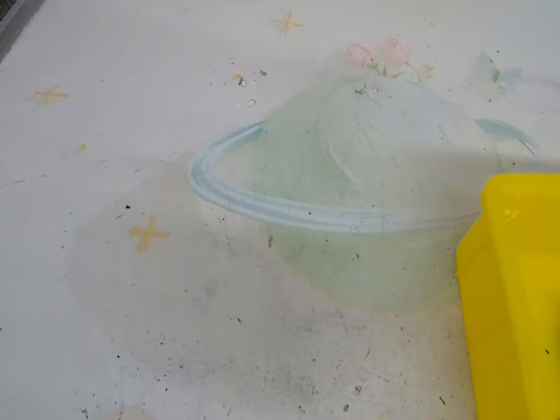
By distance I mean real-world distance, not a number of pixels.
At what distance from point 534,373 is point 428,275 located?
106 millimetres

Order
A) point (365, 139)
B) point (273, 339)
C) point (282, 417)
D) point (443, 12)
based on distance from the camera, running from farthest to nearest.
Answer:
1. point (443, 12)
2. point (365, 139)
3. point (273, 339)
4. point (282, 417)

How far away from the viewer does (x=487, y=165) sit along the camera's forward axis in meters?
0.332

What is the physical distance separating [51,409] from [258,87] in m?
0.245

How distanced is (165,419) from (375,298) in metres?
0.137

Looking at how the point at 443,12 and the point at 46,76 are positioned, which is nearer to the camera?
the point at 46,76

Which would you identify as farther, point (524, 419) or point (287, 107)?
point (287, 107)

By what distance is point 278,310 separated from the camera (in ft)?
0.915

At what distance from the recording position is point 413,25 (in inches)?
15.95

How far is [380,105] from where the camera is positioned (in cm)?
35.9

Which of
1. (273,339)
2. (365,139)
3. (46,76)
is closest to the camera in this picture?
(273,339)

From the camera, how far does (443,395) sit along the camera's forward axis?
0.831ft

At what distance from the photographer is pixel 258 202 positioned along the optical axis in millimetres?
315

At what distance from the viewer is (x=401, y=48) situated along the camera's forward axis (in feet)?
1.284

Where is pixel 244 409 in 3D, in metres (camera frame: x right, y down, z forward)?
(-0.018, 0.104, 0.253)

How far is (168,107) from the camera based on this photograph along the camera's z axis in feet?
1.159

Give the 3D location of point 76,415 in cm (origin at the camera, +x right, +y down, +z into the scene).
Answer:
(-10.6, 10.2, 25.3)

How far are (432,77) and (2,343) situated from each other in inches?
13.97

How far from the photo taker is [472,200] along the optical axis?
1.040 ft

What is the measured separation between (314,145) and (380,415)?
0.183 metres

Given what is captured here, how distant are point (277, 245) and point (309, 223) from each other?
0.088 ft

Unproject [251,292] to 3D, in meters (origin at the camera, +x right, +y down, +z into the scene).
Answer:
(-0.016, 0.048, 0.284)

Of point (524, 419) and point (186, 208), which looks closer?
point (524, 419)
